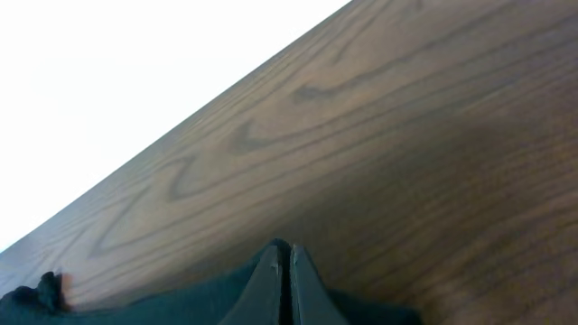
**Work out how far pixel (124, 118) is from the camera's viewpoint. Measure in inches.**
13

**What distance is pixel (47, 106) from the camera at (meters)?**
0.30

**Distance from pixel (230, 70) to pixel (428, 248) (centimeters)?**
25

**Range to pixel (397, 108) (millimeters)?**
202

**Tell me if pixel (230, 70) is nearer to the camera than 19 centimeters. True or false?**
False

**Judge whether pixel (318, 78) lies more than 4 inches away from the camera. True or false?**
True

